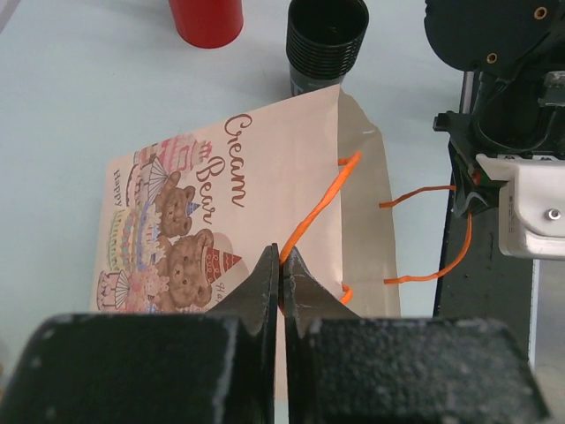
[request] The spot at pixel (x=365, y=20) closer than 24 centimeters to the lens? Yes or no?
[reply] no
[request] Please tell me the depth of the spot at pixel (x=512, y=278) as seen from the camera. Reply in plain English.
[reply] I'd estimate 45 centimeters.
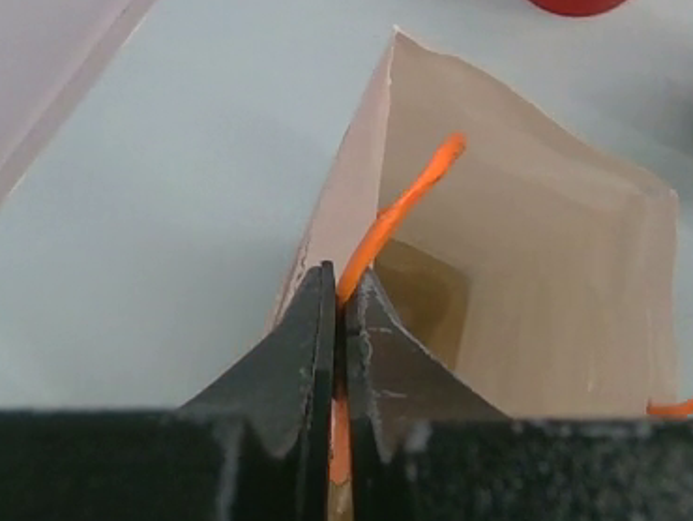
[request] The spot at pixel (x=98, y=19) closer than 40 centimeters to the lens? Yes or no?
[reply] no
[request] Please tell me the depth of the spot at pixel (x=53, y=216) as seen from the camera. Reply in plain English.
[reply] I'd estimate 57 centimeters.
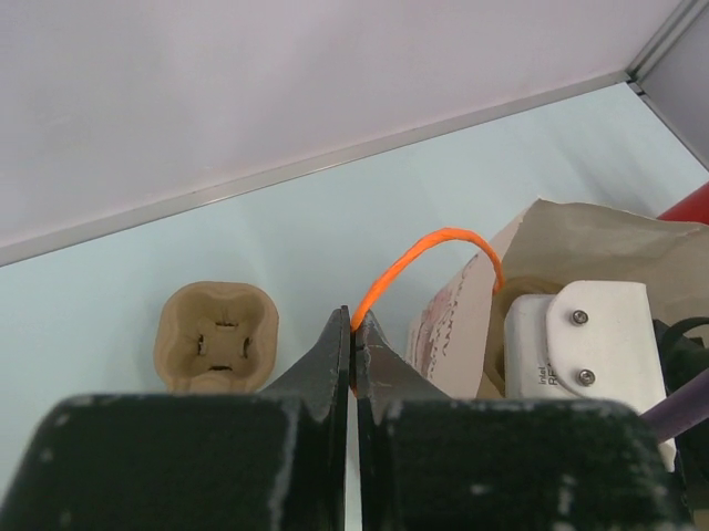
[request] The spot at pixel (x=51, y=102) closer than 80 centimeters to the lens? Yes or no?
[reply] yes
[request] Please tell me the depth of the spot at pixel (x=419, y=131) as seen from the camera. Reply in plain English.
[reply] I'd estimate 62 centimeters.
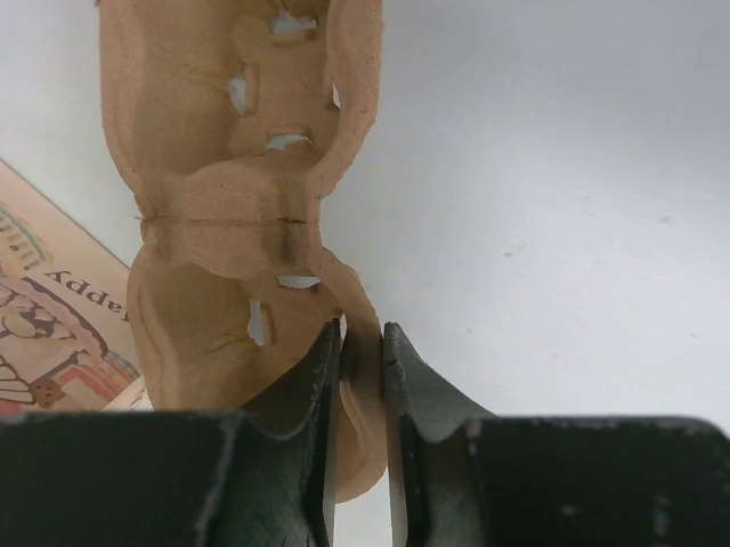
[request] The spot at pixel (x=556, y=136) closer than 7.3 centimeters to the lens? Yes or no?
[reply] no
[request] Please tell me the depth of the spot at pixel (x=8, y=148) as seen from the camera. Reply in plain English.
[reply] I'd estimate 21 centimeters.
